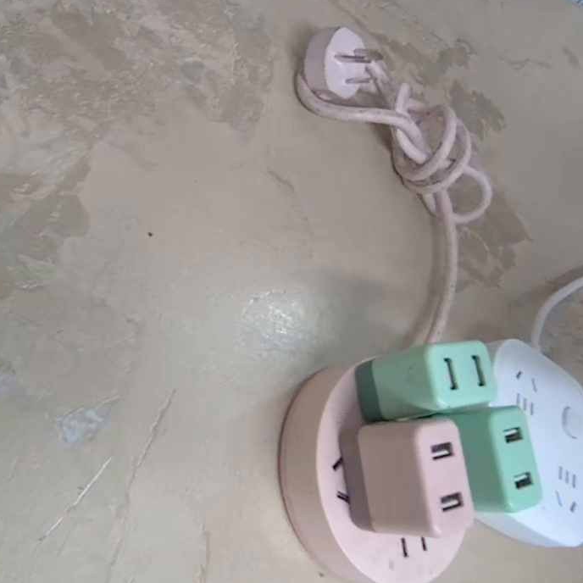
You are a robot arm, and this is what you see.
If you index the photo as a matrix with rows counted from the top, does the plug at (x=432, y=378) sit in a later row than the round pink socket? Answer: no
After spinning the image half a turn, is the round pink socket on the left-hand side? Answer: yes
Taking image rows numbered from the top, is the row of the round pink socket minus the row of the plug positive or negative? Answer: positive
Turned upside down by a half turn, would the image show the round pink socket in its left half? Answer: yes
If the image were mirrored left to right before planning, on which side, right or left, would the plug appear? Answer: left
